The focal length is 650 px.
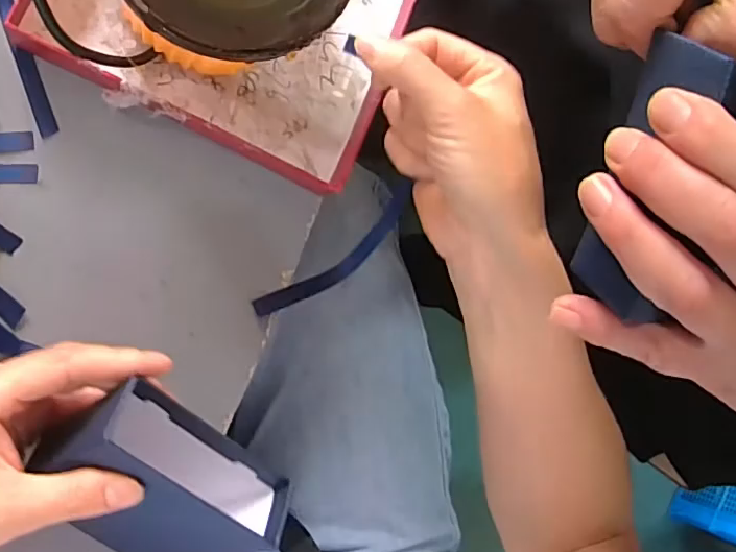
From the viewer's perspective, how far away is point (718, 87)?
176 mm

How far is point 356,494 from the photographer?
44.8 cm

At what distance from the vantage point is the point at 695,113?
17.5 centimetres

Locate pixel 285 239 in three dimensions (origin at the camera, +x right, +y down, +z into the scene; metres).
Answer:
(-0.045, -0.020, 0.351)

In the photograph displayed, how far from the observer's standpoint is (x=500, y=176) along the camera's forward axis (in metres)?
0.266

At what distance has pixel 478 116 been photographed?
262 mm

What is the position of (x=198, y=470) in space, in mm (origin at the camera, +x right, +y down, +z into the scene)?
(-67, 83, 258)

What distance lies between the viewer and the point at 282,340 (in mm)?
451

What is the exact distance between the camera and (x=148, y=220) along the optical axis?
318 mm

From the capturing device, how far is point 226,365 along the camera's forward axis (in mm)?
338

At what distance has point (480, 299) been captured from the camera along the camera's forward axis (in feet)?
0.994
